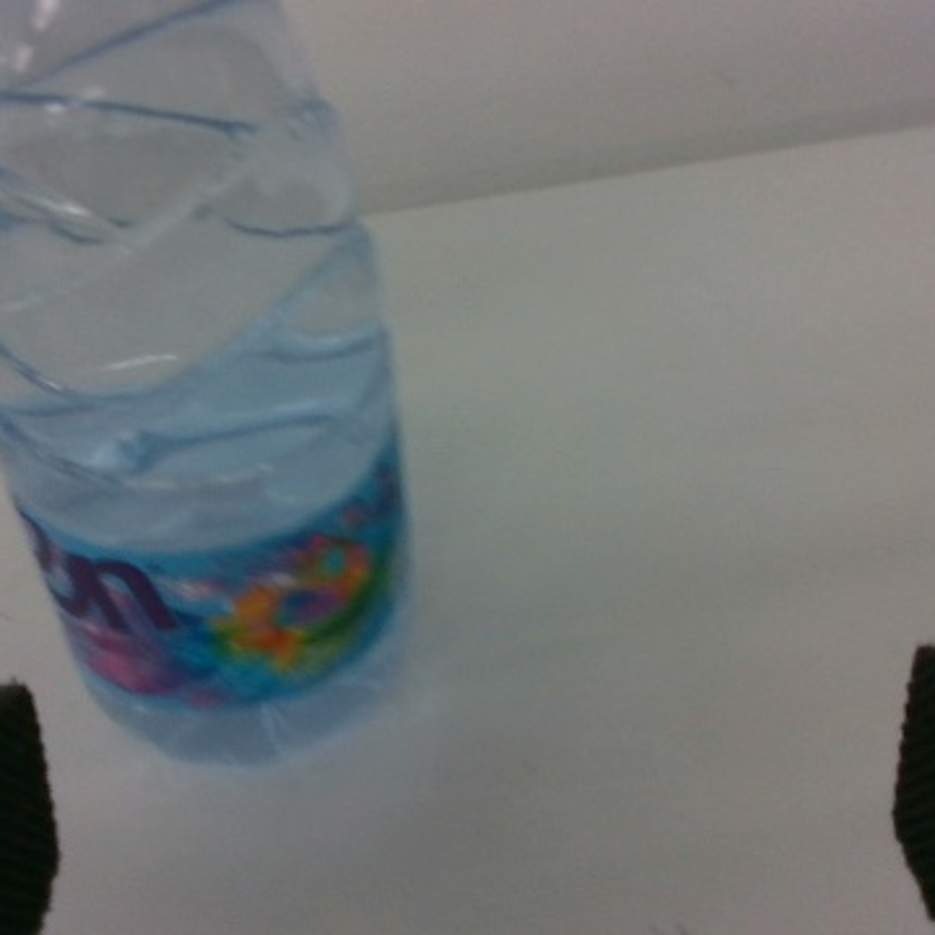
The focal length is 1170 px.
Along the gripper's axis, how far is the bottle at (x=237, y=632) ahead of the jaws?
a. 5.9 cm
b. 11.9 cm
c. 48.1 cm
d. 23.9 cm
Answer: a
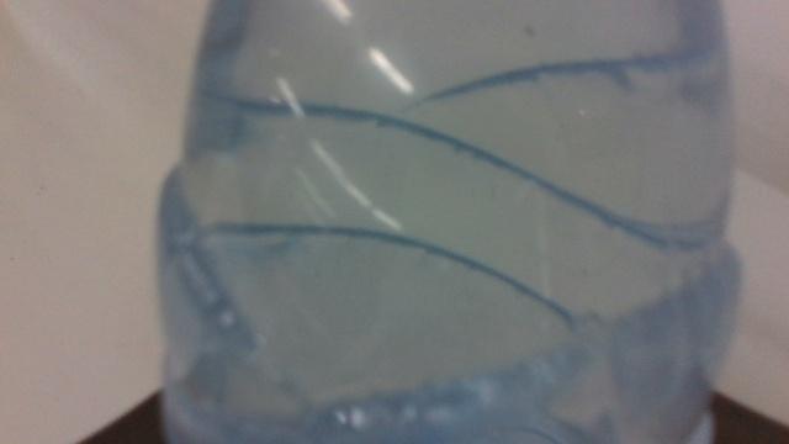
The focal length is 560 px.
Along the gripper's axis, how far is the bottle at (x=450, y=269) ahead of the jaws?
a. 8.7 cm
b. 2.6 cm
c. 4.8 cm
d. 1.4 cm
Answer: a
